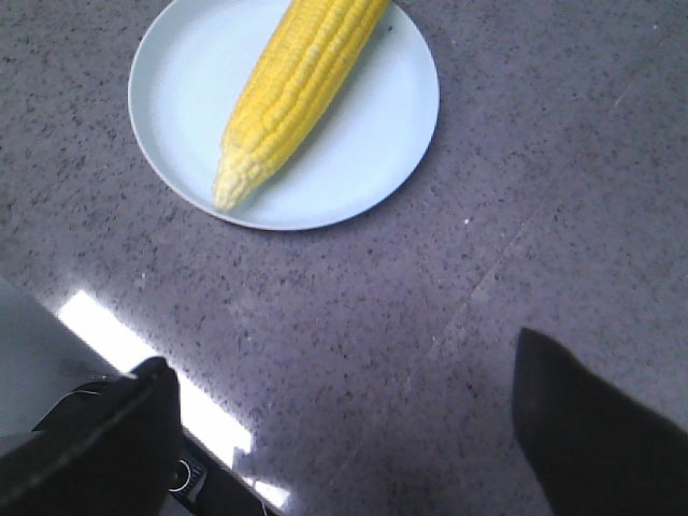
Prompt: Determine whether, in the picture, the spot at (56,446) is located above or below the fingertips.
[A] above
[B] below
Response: [B]

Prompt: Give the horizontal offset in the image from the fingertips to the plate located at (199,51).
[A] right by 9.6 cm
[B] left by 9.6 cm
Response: [B]

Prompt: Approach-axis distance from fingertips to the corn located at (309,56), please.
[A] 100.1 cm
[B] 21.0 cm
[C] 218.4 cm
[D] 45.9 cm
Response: [B]

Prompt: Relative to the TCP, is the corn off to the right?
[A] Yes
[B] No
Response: [B]

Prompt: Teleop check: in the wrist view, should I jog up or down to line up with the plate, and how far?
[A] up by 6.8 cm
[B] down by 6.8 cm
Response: [A]

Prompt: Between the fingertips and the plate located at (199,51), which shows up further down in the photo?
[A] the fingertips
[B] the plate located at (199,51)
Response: [A]

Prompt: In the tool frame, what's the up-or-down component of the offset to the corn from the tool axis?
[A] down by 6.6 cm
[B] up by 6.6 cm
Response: [B]

